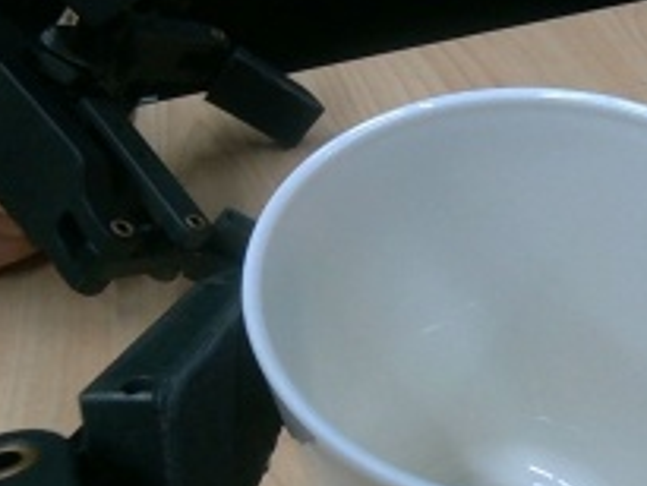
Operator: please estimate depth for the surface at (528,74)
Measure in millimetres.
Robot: about 314 mm
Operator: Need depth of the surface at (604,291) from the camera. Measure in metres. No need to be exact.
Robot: about 0.11 m
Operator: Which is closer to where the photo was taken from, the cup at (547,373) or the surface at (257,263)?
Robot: the surface at (257,263)
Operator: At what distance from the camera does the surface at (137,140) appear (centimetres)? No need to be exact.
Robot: about 20 cm
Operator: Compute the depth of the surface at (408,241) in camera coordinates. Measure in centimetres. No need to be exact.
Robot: about 11 cm
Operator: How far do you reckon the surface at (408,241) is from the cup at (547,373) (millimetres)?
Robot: about 47 mm
